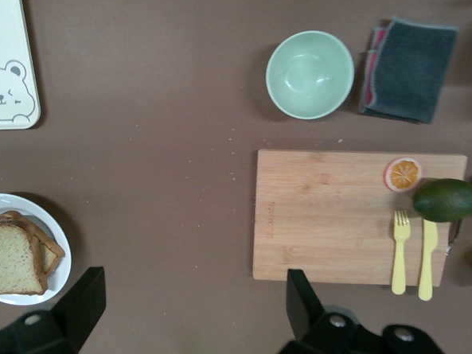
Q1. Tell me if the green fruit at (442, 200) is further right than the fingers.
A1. yes

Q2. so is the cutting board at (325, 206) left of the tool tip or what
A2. no

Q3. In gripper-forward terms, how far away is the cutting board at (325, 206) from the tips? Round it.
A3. Something like 34cm.

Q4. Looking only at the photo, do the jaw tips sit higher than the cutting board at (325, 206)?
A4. No.

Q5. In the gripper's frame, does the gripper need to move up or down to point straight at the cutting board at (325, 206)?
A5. Shift down.

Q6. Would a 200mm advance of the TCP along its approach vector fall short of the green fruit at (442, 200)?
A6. yes

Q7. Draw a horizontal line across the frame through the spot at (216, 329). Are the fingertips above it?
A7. Yes.

